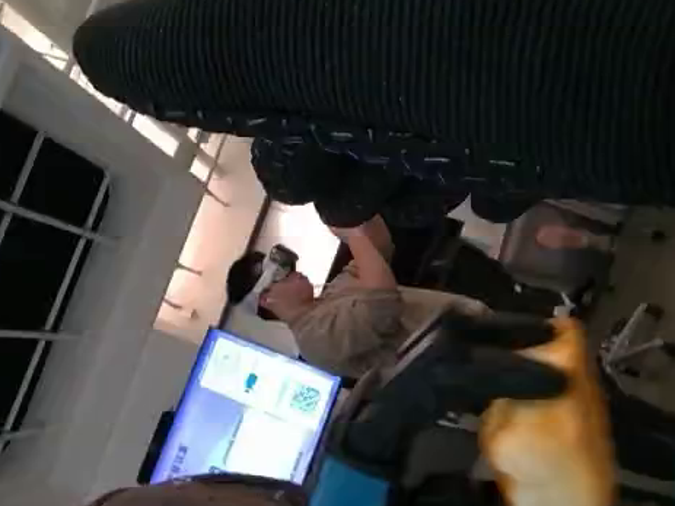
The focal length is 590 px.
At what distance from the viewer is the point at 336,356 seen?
1436 millimetres

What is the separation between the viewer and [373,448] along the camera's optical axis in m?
0.268

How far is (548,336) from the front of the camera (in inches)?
10.38

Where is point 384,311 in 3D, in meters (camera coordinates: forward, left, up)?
(1.413, -0.113, -0.142)

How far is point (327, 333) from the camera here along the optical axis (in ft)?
4.733

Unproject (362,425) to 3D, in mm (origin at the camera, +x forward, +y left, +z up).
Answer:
(268, -12, -80)

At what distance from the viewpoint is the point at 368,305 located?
141.9 cm

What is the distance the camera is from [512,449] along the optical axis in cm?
25.2

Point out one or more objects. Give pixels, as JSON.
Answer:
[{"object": "lit screen", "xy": [252, 413]}]

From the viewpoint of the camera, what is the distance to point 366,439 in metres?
0.267

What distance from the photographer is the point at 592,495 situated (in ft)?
0.806
